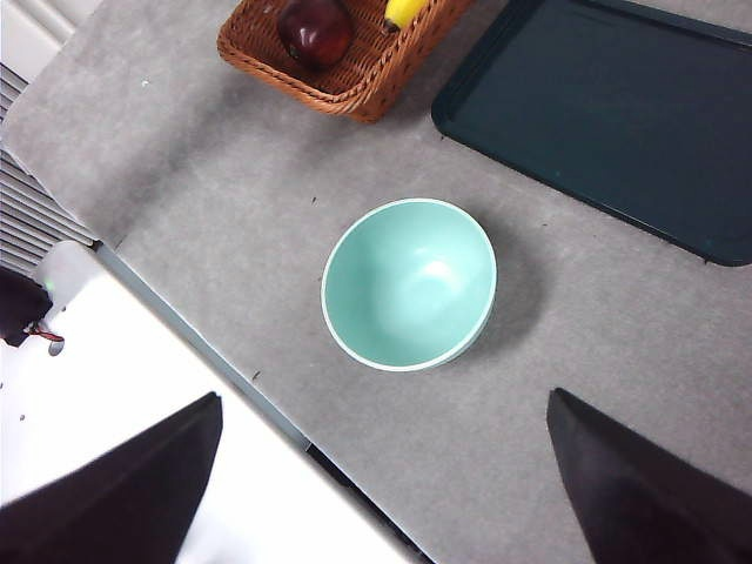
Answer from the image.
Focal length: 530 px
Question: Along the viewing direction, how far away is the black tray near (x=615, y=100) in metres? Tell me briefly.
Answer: 0.396 m or so.

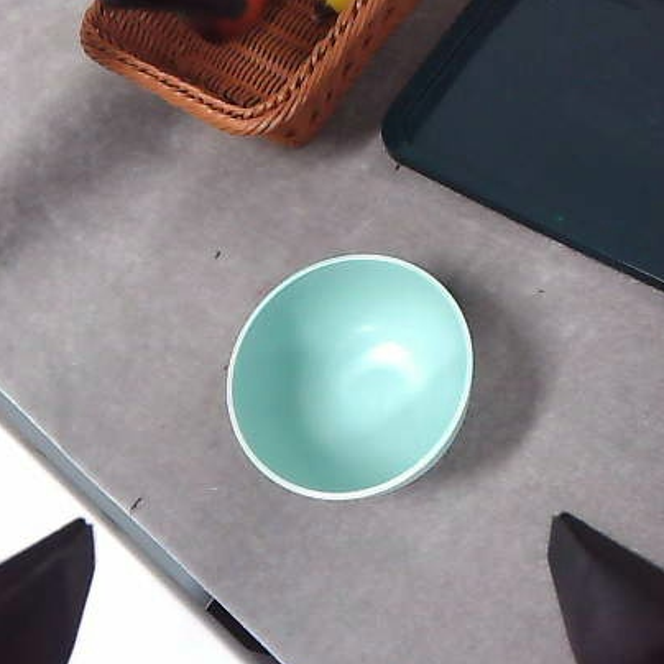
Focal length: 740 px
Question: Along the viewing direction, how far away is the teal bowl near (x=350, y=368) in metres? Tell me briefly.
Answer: 0.396 m or so.

